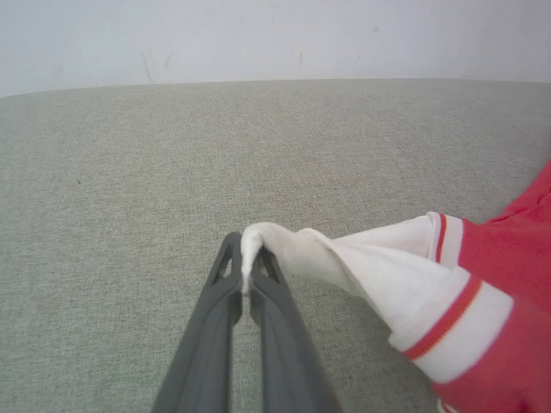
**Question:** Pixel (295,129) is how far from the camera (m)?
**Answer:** That's 0.264 metres.

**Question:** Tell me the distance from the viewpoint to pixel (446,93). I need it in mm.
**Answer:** That's 328 millimetres.

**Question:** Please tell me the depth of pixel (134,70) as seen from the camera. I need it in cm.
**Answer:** The camera is 47.0 centimetres from pixel (134,70).

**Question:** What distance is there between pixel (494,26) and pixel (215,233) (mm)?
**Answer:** That's roughly 682 millimetres.

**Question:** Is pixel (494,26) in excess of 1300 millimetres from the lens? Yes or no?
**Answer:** no

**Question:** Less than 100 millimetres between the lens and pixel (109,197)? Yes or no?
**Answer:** no

